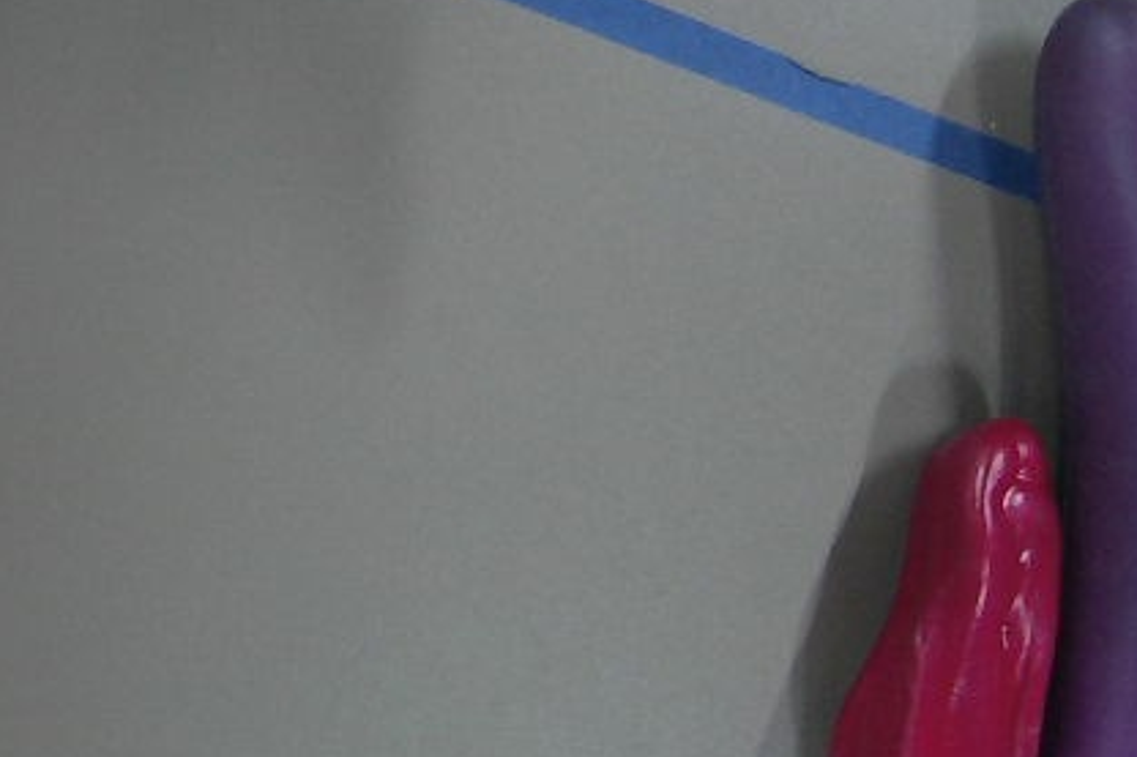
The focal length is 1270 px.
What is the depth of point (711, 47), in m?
0.260
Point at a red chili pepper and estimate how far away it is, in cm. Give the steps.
Location: (933, 755)
Opposite edges: (841, 722), (1041, 725)
Apparent size = √((1041 − 841)² + (725 − 722)²) = 200 px
Real size ≈ 4.0 cm
Distance = focal length × real size ÷ apparent size = 1270 × 4.0 ÷ 200 = 25.4 cm
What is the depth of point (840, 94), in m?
0.266
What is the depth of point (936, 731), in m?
0.261
